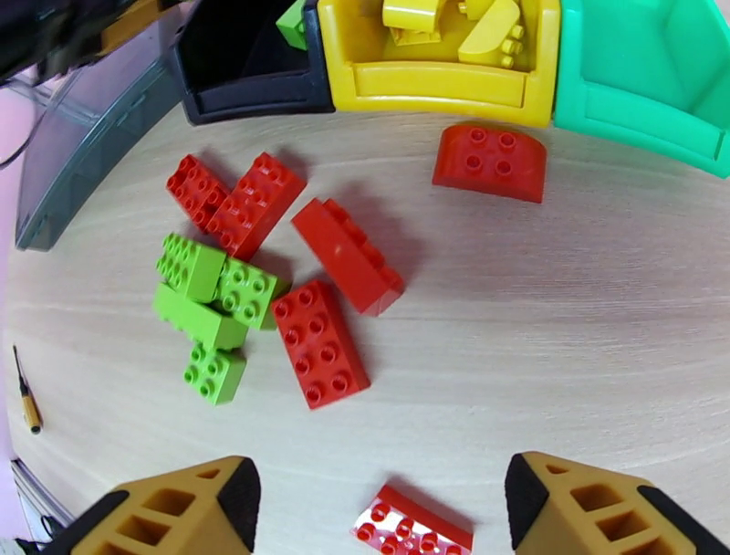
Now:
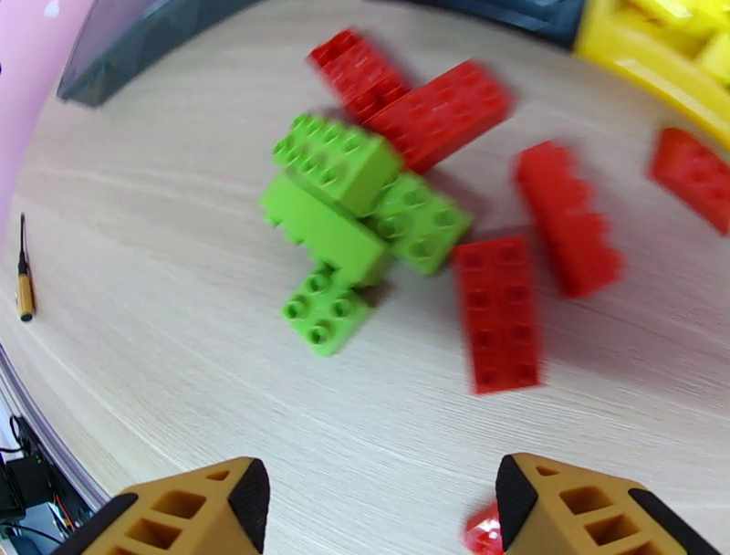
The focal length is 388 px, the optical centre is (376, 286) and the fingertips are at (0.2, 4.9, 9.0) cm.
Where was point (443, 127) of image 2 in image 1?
[250, 215]
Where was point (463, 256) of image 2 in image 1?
[275, 309]
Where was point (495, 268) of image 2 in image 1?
[298, 312]
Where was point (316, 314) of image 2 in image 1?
[202, 376]
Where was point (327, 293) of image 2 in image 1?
[204, 359]
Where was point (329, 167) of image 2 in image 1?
[179, 272]
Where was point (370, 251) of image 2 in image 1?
[217, 324]
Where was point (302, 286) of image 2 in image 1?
[190, 358]
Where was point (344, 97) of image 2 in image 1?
[189, 213]
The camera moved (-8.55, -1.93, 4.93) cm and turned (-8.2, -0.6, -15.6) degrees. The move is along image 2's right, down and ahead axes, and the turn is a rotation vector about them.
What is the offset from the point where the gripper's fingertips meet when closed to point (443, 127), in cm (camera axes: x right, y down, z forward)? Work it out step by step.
Match in image 1: (250, 215)
Lens distortion: too large to triangulate
Depth by eye ~ 16.0 cm
Right of the camera ~ 3.0 cm
Down from the camera ~ -7.1 cm
Offset = (right, down, depth) - fingertips = (3.0, -7.1, 16.0) - (0.2, 4.9, 9.0) = (2.8, -12.0, 7.0) cm
Between the fingers? no
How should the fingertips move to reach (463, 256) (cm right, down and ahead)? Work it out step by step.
Match in image 1: (275, 309)
Lens distortion: small
Without the rotation = (275, 309) rotated by (8.2, 0.6, 15.6) degrees = (284, 226)
Parallax in x = 284 - 463 = -179 px
Pixels from centre = 284 - 376 = -92 px
Depth = (focal length * move right - pixels from centre * move ahead) / parallax = (388 * (-8.55) - (-92) * 4.93) / (-179) = (-3317.4 - (-453.56)) / (-179) = -2863.84 / (-179) = 16.0 cm
Right of the camera = (x - centre x) * depth / focal length = (463 - 376) * 16.0 / 388 = 3.6 cm
Down from the camera = (y - centre y) * depth / focal length = (256 - 286) * 16.0 / 388 = -1.2 cm
Offset = (right, down, depth) - fingertips = (3.6, -1.2, 16.0) - (0.2, 4.9, 9.0) = (3.4, -6.1, 7.0) cm
Between the fingers? no
